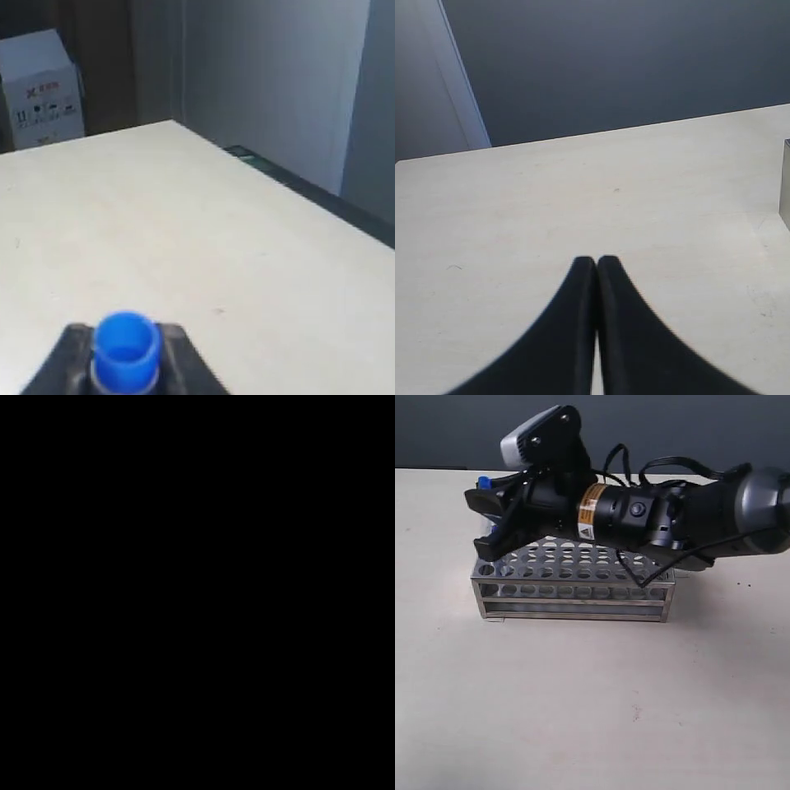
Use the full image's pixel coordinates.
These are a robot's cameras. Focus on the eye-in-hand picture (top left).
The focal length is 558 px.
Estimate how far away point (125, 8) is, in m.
1.646
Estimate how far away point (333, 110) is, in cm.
100.3
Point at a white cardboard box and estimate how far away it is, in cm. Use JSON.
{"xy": [38, 103], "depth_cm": 151.8}
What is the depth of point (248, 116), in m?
1.272
